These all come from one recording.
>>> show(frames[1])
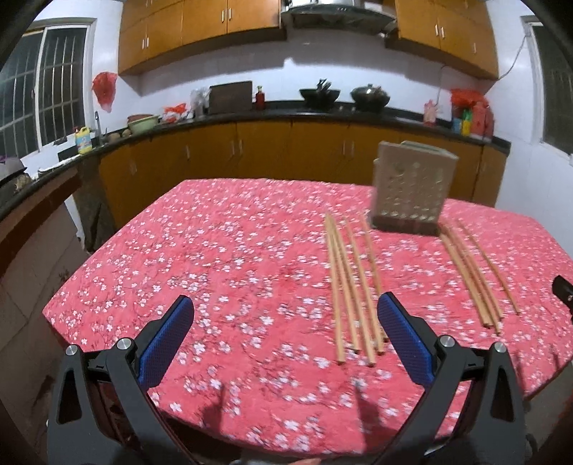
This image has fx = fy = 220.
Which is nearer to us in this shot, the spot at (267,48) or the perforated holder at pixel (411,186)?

The perforated holder at pixel (411,186).

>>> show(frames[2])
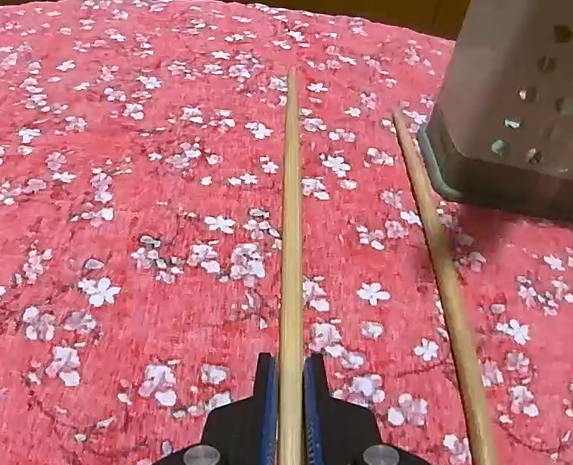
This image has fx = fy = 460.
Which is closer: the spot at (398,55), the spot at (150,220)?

The spot at (150,220).

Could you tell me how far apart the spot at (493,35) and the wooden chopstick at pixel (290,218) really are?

0.11 meters.

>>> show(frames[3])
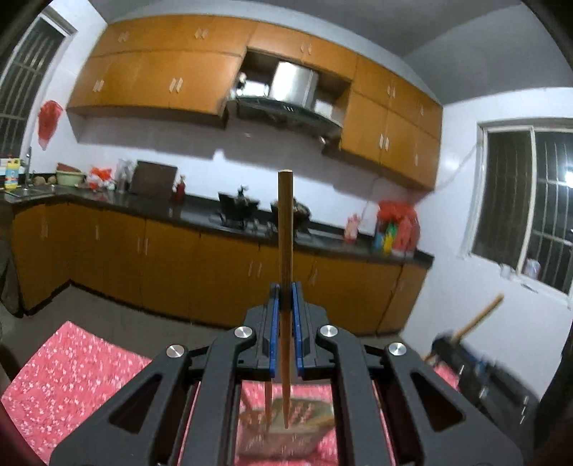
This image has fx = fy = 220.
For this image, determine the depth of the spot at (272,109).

1.35 meters.

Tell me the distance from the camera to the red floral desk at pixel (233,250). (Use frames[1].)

0.30 meters.

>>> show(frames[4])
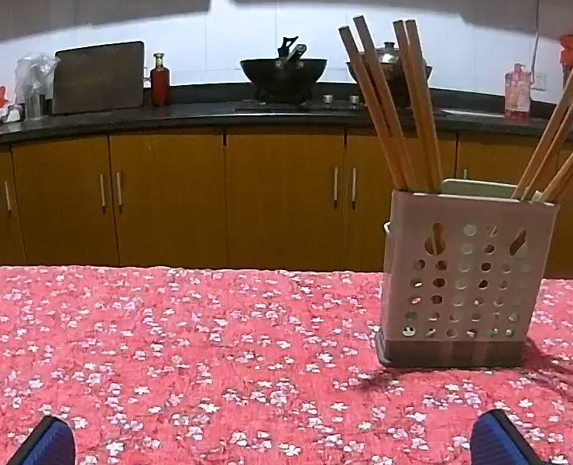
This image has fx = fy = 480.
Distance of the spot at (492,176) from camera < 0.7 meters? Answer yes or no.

No.

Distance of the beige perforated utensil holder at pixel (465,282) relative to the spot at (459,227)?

0.05 meters.

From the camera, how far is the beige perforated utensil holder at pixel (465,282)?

0.35 meters.

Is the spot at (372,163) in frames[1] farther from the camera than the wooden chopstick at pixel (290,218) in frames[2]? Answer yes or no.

Yes.

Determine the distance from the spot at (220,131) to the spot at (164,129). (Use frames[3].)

0.53 meters.

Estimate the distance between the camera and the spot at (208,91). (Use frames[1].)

1.65 meters.

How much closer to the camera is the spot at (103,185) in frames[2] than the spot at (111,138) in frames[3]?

1.29 meters.

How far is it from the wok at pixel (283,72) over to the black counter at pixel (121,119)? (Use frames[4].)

0.57 meters.

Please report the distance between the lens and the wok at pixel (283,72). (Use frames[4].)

1.59 meters.

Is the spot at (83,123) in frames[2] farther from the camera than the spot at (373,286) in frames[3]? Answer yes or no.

No.

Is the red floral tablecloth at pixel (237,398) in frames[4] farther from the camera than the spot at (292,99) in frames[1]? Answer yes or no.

No.

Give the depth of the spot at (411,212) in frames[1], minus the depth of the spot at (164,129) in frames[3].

-1.25 meters.

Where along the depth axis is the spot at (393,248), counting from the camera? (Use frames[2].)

0.17 meters.

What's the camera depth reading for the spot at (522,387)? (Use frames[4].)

0.33 meters.

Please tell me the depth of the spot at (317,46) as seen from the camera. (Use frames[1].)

1.40 meters.

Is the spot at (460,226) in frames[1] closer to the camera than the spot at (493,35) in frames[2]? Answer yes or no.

No.

